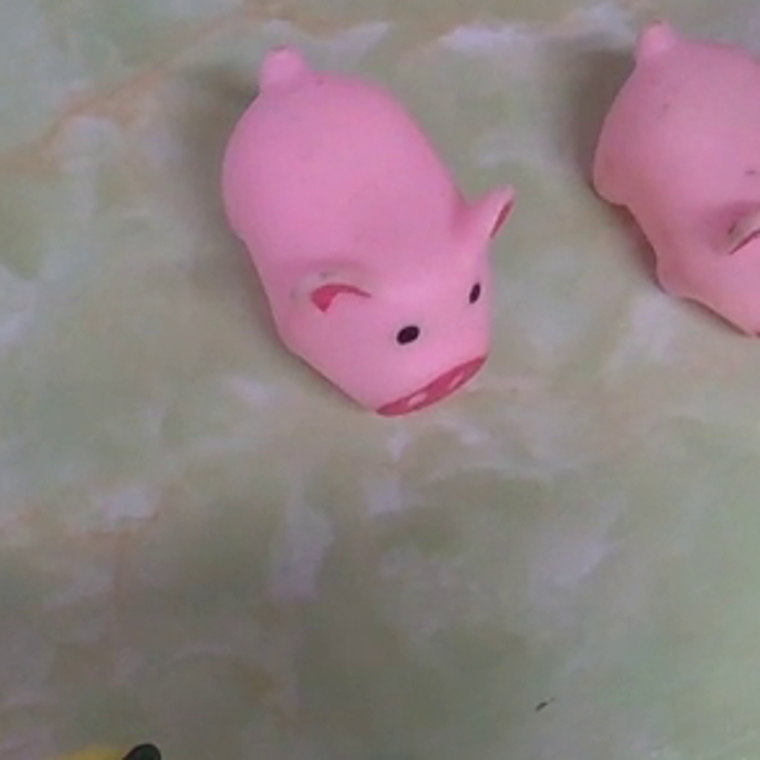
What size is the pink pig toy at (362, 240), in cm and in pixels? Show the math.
True size ~ 4.4 cm
Endpoints: (232, 137), (488, 340)
Size in the image = sqrt((488 - 232)**2 + (340 - 137)**2) = 327 px
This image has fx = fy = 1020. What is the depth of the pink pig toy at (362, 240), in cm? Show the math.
Depth = focal length * true size / size in the image = 1020 * 4.4 / 327 = 13.7 cm
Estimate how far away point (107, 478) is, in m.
0.14
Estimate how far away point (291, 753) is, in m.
0.13
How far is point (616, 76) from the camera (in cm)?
17.7
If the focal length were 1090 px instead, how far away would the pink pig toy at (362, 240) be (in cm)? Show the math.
Depth = focal length * true size / size in the image = 1090 * 4.4 / 327 = 14.7 cm
